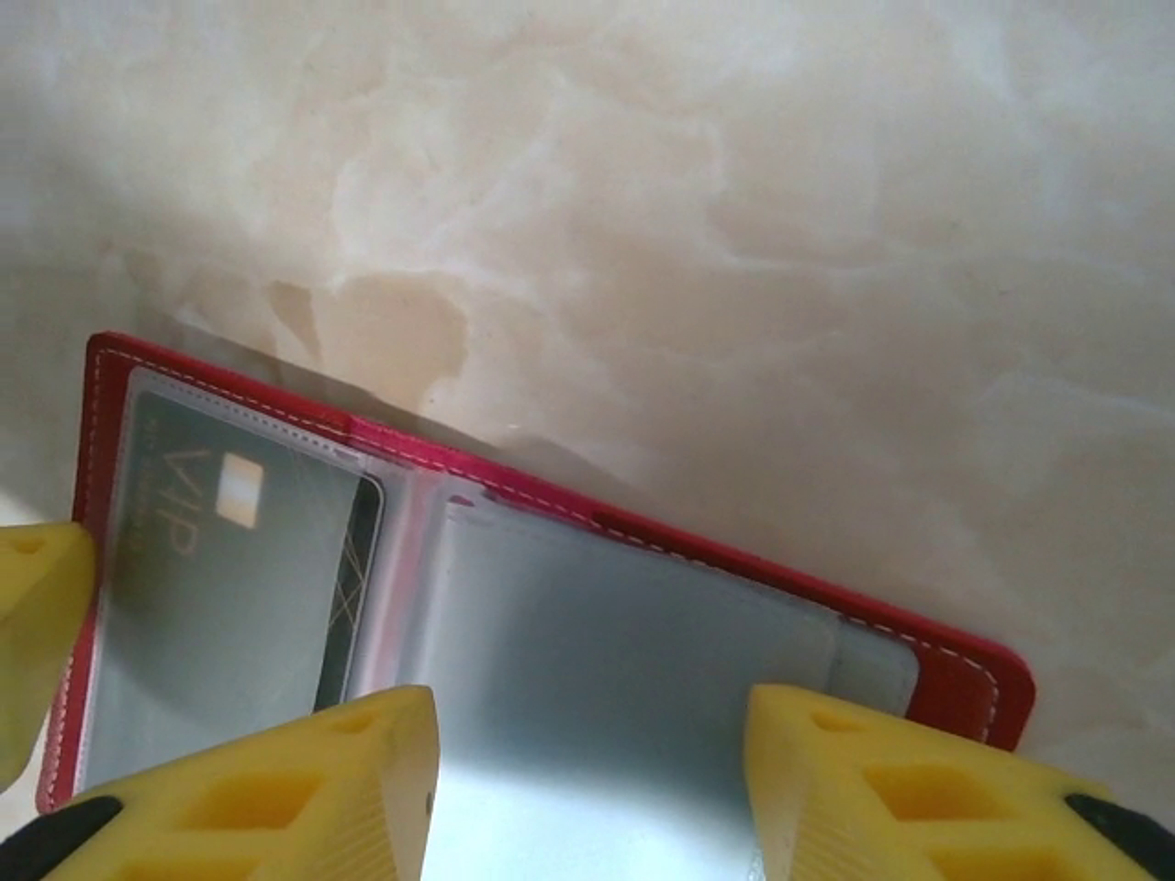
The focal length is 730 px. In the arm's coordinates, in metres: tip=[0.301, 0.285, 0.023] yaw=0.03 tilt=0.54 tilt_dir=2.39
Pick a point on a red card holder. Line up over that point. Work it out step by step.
Red card holder: at (973, 692)
Where the gripper would land: (619, 691)
Error right in the picture ~ 0.045 m
Error up in the picture ~ 0.006 m
Picture right, in the arm's axes = (cos(yaw), sin(yaw)) = (cos(0.03), sin(0.03)) = (1.000, 0.030)
Picture up, in the arm's axes = (-sin(yaw), cos(yaw)) = (-0.030, 1.000)
Move = error right * picture right + error up * picture up = 0.045 * (1.000, 0.030) + 0.006 * (-0.030, 1.000) = (0.045, 0.007) m
Target = tip + move = (0.301, 0.285) + (0.045, 0.007) = (0.346, 0.292) m
Distance to move = sqrt(0.045**2 + 0.007**2) = 0.046 m
Already lined up (within 0.02 m)? 0.046 >= 0.02, so no
